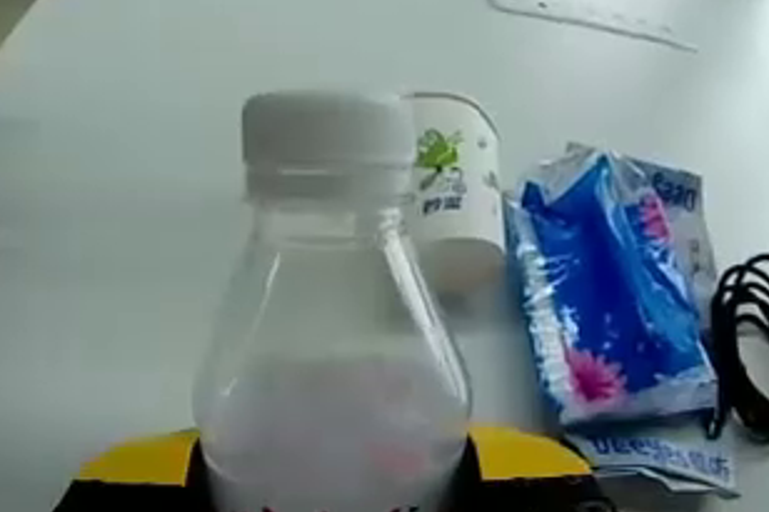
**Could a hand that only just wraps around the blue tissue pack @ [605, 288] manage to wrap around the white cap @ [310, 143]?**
yes

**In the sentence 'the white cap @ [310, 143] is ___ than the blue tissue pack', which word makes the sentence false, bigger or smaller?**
bigger

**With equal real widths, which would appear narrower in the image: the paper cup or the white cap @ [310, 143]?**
the paper cup

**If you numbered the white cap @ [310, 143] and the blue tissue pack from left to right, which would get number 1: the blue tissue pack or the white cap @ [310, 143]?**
the white cap

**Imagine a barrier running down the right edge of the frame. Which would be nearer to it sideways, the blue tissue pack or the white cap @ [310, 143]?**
the blue tissue pack

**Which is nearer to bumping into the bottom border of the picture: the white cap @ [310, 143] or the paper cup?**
the paper cup

